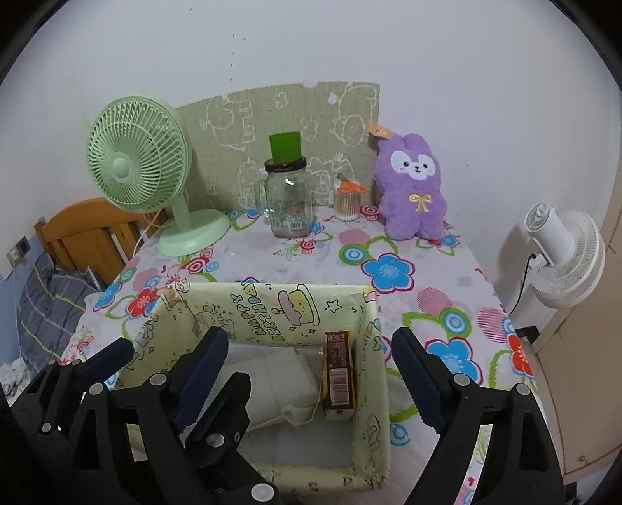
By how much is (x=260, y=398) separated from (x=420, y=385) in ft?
0.476

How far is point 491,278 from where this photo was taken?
0.636 m

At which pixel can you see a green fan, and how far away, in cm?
[136, 163], 26.3 cm

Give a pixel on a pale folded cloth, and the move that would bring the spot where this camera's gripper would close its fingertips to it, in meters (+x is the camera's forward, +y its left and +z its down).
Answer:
[271, 373], offset (0.070, 0.034, 0.060)

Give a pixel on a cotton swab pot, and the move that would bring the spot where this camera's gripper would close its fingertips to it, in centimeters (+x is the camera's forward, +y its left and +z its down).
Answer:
[347, 202], offset (31.8, -7.3, -16.0)

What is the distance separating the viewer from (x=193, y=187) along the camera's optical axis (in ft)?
1.721

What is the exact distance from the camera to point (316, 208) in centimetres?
52.8

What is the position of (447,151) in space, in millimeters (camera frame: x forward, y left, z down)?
(427, -309, -257)

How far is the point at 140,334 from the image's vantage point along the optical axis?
160mm

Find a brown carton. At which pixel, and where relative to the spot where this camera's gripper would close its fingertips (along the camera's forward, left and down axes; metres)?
(338, 377), offset (0.040, -0.021, 0.048)

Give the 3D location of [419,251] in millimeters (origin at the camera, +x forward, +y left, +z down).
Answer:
(381, -189, -25)

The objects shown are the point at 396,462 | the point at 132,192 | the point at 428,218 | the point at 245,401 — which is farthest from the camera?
the point at 428,218

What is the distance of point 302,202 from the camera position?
0.397 meters

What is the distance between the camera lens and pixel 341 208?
46.1 cm

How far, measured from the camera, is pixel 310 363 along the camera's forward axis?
0.220 meters

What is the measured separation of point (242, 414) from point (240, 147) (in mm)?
513

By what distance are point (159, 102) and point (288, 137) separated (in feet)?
0.689

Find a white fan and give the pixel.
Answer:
(563, 256)

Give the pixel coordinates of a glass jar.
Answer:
(287,202)

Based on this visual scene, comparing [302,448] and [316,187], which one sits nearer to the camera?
[302,448]

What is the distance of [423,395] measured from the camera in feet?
0.242

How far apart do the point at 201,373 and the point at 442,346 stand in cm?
25.9

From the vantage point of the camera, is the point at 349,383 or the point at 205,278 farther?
the point at 205,278
